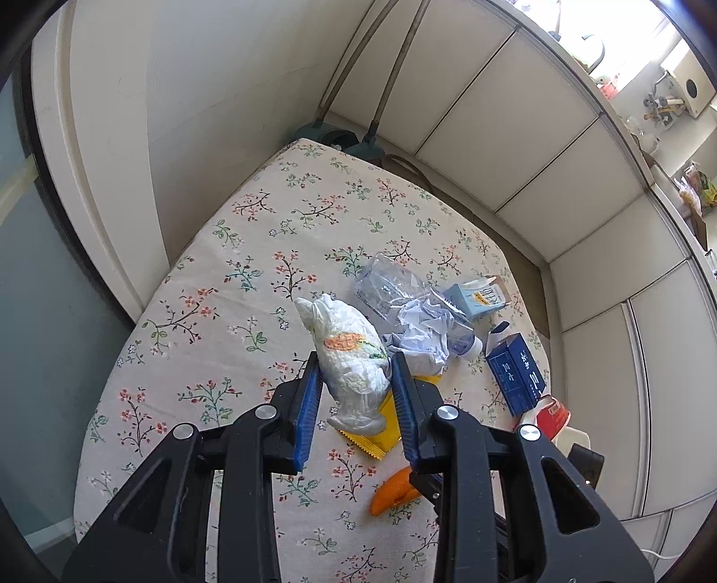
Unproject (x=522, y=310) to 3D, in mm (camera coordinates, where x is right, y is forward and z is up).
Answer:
(330, 486, -35)

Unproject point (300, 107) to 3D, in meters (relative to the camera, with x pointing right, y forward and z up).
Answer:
(-0.163, 0.641, 0.523)

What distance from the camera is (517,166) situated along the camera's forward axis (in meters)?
0.80

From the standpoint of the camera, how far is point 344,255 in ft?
1.08

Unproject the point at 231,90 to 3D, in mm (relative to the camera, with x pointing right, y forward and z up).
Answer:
(-208, 330, 333)

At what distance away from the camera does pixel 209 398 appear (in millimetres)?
202

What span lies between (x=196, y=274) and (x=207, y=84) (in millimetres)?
283

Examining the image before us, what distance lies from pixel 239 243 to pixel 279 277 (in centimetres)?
6.0

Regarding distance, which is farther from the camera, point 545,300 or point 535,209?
point 545,300

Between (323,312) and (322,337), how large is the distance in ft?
0.04

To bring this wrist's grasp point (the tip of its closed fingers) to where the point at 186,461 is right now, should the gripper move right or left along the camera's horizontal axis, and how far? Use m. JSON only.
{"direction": "left", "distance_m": 0.042}

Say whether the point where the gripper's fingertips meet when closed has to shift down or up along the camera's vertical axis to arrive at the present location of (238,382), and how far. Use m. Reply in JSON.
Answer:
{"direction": "down", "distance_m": 0.044}

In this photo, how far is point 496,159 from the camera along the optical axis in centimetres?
81.1

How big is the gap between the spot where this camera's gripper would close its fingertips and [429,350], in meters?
0.14

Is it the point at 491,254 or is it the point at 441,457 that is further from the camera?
the point at 491,254

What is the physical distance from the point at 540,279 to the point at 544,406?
40.79 inches

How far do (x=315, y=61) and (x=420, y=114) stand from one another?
40.4 centimetres

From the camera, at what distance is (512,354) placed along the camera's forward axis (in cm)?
33.3

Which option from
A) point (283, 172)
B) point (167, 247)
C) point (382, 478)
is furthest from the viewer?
point (167, 247)

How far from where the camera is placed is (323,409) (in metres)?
0.24

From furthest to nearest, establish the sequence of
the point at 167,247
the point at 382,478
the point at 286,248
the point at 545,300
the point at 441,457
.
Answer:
the point at 545,300 > the point at 167,247 > the point at 286,248 > the point at 382,478 > the point at 441,457

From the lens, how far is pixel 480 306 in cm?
34.2

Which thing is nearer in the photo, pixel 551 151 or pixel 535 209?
pixel 551 151

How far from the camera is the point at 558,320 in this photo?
0.94 meters

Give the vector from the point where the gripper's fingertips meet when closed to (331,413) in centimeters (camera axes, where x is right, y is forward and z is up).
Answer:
(-2.5, 11.2, -7.9)

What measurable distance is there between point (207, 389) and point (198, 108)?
374 mm

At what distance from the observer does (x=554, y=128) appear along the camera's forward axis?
62.6 cm
